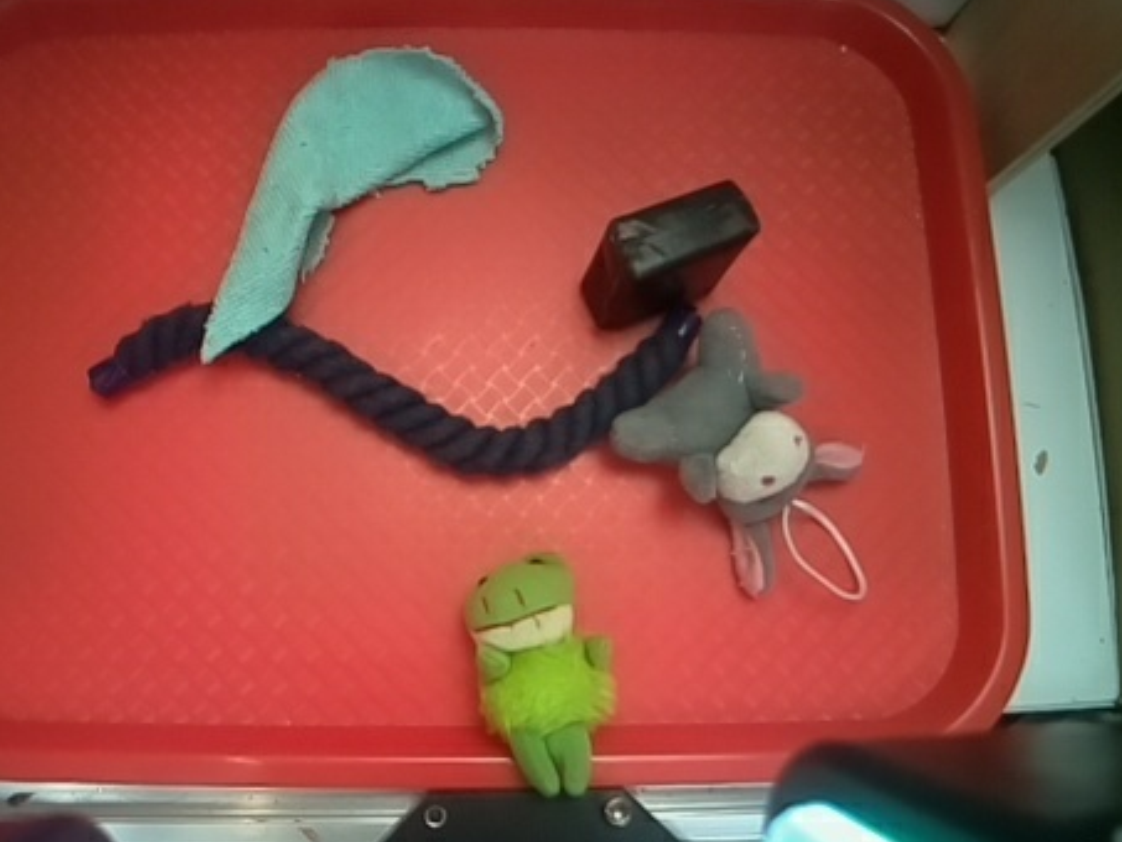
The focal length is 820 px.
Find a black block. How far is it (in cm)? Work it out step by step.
Location: (667, 256)
Edges: (583, 286), (758, 223)
Size in the image = √((758 − 583)² + (286 − 223)²) = 186 px
True size ≈ 6.0 cm
Distance from the camera = focal length × true size / size in the image = 820 × 6.0 / 186 = 26.5 cm
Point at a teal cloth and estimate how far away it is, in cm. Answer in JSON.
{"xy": [335, 179], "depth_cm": 28.8}
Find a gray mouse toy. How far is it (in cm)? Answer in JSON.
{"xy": [734, 434], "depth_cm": 26.5}
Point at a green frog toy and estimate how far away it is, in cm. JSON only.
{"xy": [536, 664], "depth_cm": 25.5}
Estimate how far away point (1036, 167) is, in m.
0.31
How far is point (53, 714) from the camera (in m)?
0.29
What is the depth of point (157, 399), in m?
0.29
